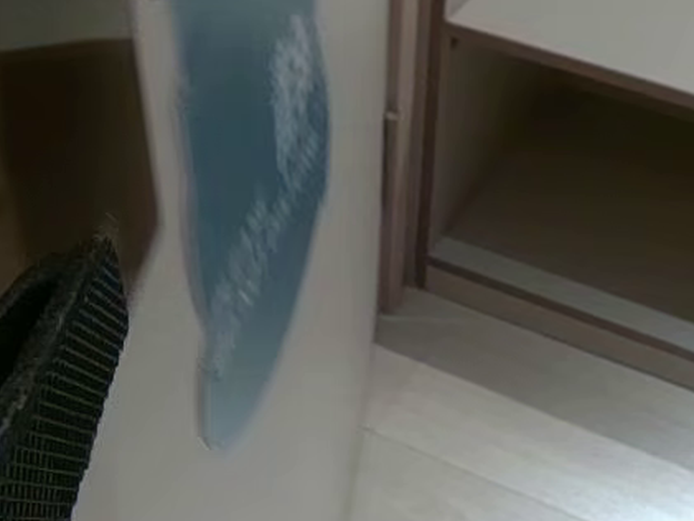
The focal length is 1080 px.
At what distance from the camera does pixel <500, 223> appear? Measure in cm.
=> Roughly 145 centimetres from the viewpoint.
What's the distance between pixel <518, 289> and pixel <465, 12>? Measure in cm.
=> roughly 36 centimetres
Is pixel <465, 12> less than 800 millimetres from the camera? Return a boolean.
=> false
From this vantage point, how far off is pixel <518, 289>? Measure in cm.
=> It's roughly 138 centimetres from the lens.
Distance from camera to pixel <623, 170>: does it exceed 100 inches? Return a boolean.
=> false
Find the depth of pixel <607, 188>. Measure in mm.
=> Estimated at 1522 millimetres.
